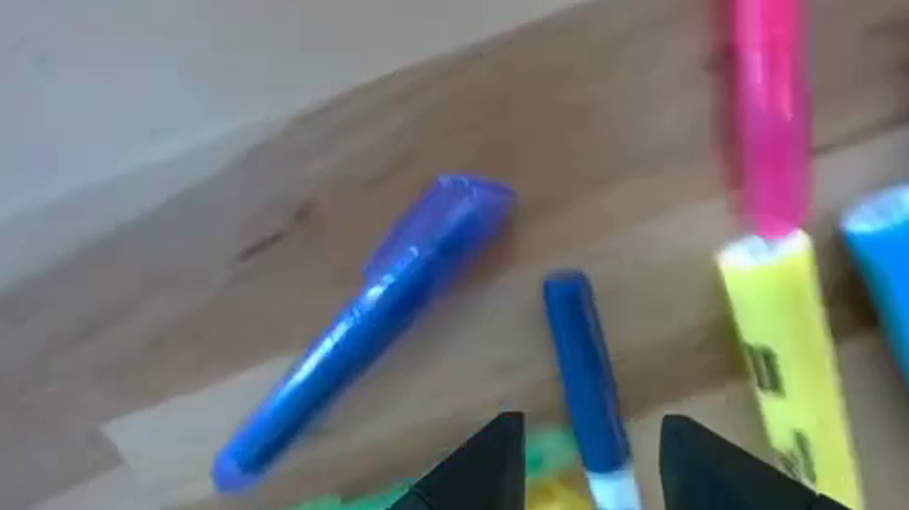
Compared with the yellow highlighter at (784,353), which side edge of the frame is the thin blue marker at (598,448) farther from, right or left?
right
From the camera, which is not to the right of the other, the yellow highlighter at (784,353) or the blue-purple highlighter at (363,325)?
the blue-purple highlighter
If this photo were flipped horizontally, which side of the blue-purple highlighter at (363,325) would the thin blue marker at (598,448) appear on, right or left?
left
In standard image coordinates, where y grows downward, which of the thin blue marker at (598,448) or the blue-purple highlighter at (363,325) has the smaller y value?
the blue-purple highlighter
